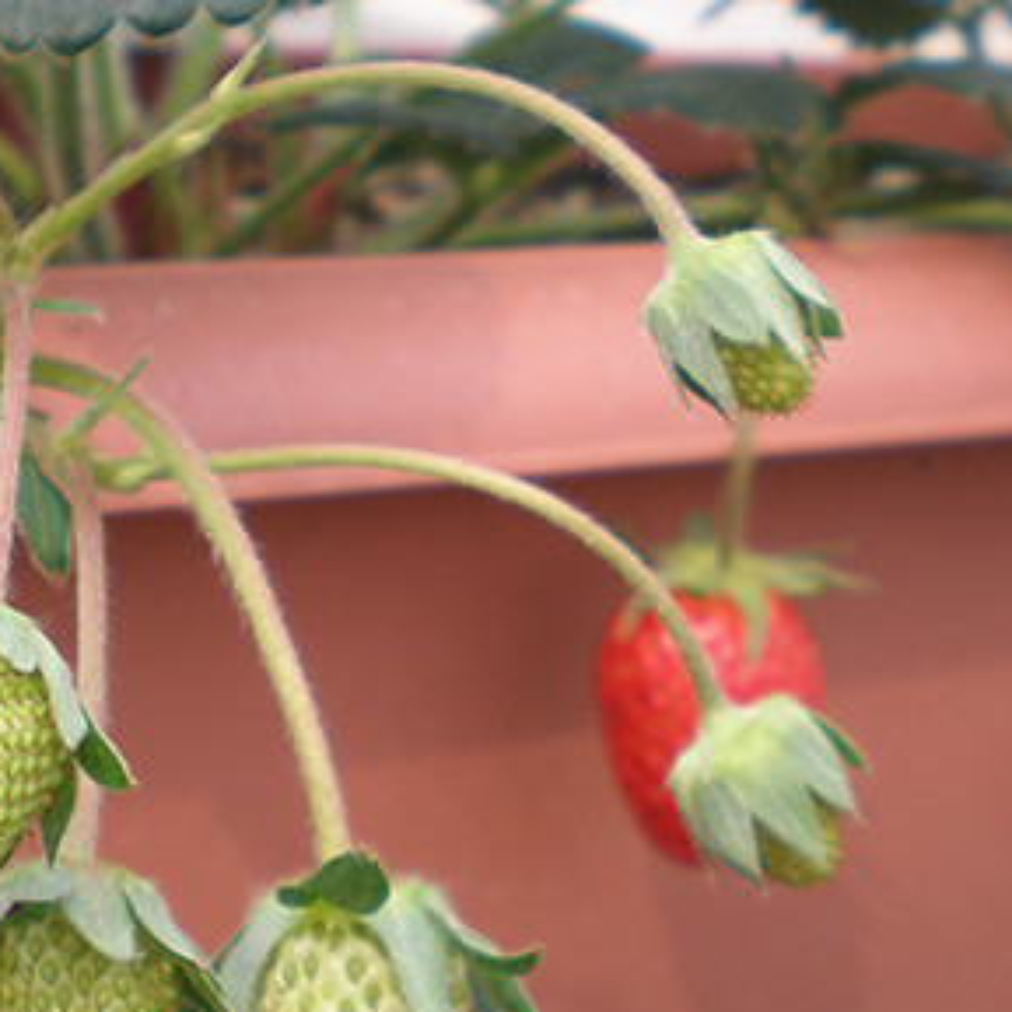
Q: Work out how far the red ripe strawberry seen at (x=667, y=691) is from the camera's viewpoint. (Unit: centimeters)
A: 25.6 centimeters
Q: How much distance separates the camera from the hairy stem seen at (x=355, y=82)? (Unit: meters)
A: 0.210 meters
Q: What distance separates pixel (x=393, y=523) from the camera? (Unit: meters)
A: 0.255 meters
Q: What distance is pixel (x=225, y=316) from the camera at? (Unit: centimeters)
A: 23.9 centimeters
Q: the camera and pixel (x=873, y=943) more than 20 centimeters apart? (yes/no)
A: yes
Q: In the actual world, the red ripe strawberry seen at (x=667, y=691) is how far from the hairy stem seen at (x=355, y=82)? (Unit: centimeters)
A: 7.6 centimeters
